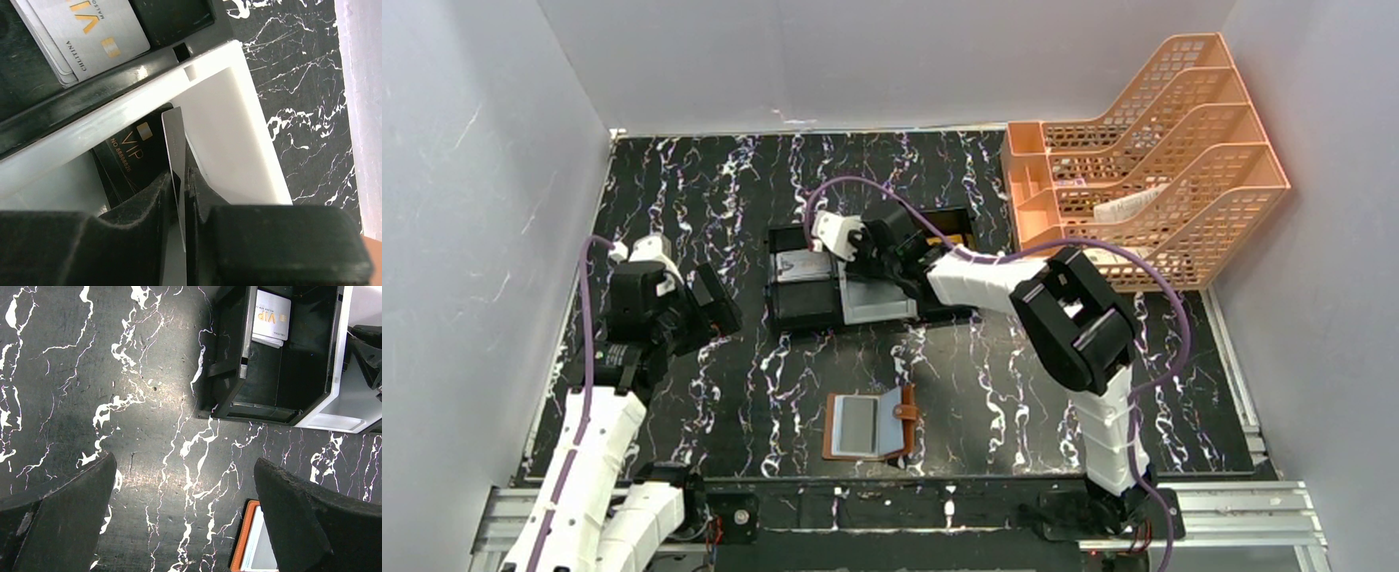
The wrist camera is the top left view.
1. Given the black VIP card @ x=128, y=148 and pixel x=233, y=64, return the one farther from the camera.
The black VIP card @ x=128, y=148
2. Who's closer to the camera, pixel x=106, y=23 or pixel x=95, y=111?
Pixel x=95, y=111
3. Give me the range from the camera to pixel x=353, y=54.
13.3 inches
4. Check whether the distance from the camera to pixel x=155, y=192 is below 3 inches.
No
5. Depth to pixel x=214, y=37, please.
4.4 inches
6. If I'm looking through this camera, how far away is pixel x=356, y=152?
15.2 inches
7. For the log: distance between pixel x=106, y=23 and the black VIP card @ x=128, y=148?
3.1 inches
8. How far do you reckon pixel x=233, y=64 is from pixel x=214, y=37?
0.6 inches
